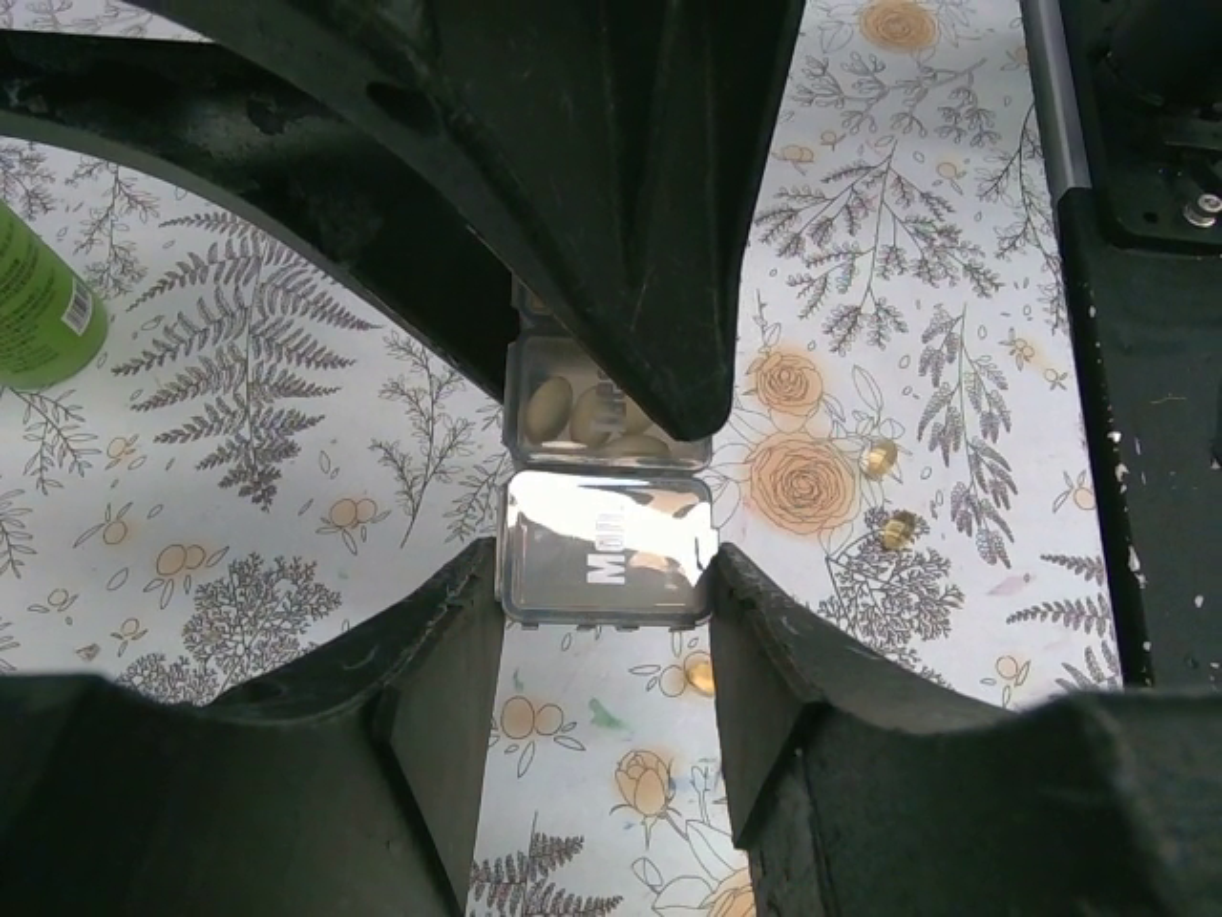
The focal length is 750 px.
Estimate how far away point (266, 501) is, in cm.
26.5
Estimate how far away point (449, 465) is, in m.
0.272
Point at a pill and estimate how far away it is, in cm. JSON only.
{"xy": [548, 405], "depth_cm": 14.0}
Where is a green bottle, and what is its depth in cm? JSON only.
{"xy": [52, 319], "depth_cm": 26.5}
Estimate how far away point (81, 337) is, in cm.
27.8
